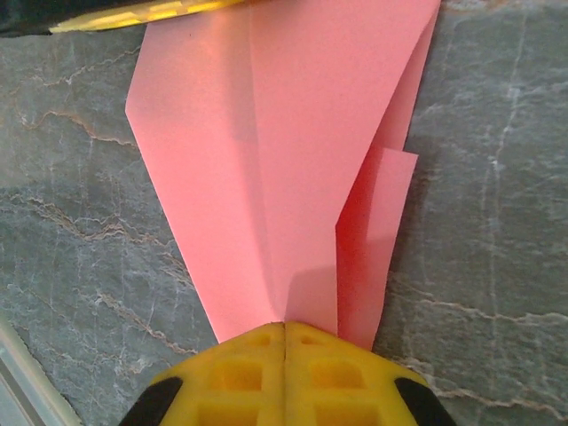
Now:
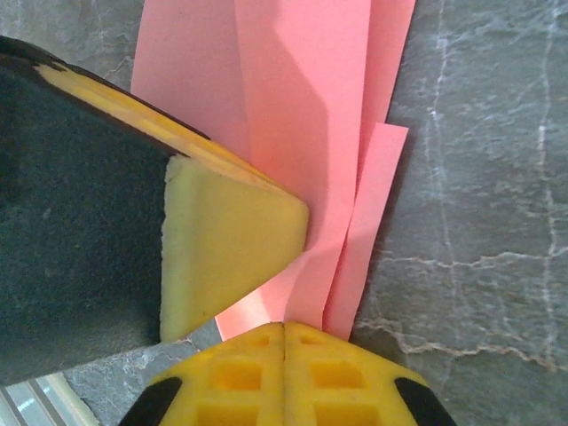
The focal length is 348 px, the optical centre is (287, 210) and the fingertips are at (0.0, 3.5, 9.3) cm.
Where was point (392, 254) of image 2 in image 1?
[432, 296]
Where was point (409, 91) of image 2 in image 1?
[471, 136]
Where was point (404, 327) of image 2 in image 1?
[436, 371]
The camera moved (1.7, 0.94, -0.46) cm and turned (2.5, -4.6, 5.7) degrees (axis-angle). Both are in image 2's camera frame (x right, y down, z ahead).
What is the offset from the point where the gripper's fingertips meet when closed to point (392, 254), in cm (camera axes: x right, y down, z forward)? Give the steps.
In image 1: (432, 296)
Lens distortion: small
With the camera's turn undone = (432, 296) rotated by (-2.5, 4.6, -5.7) degrees = (477, 299)
Parallax in x = 477 - 392 = 85 px
Pixels from centre = 477 - 287 = 190 px
Depth = (focal length · move right - pixels from centre · move ahead) / parallax = (348 · 1.7 - 190 · (-0.46)) / 85 = (591.6 - (-87.4)) / 85 = 679 / 85 = 8.0 cm
Right of the camera = (x - centre x) · depth / focal length = (392 - 287) · 8.0 / 348 = 2.4 cm
Down from the camera = (y - centre y) · depth / focal length = (254 - 210) · 8.0 / 348 = 1.0 cm
From the fingertips = (right, down, depth) - fingertips = (2.4, 1.0, 8.0) - (0.0, 3.5, 9.3) = (2.4, -2.5, -1.3) cm
Would the fingertips close on that exact spot? no
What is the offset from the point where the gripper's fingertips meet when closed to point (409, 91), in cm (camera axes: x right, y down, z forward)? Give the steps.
In image 1: (471, 136)
Lens distortion: small
With the camera's turn undone = (471, 136) rotated by (-2.5, 4.6, -5.7) degrees = (498, 129)
Parallax in x = 498 - 409 = 89 px
Pixels from centre = 498 - 287 = 211 px
Depth = (focal length · move right - pixels from centre · move ahead) / parallax = (348 · 1.7 - 211 · (-0.46)) / 89 = (591.6 - (-97.06)) / 89 = 688.66 / 89 = 7.7 cm
Right of the camera = (x - centre x) · depth / focal length = (409 - 287) · 7.7 / 348 = 2.7 cm
Down from the camera = (y - centre y) · depth / focal length = (91 - 210) · 7.7 / 348 = -2.6 cm
From the fingertips = (right, down, depth) - fingertips = (2.7, -2.6, 7.7) - (0.0, 3.5, 9.3) = (2.7, -6.1, -1.6) cm
Would the fingertips close on that exact spot? no
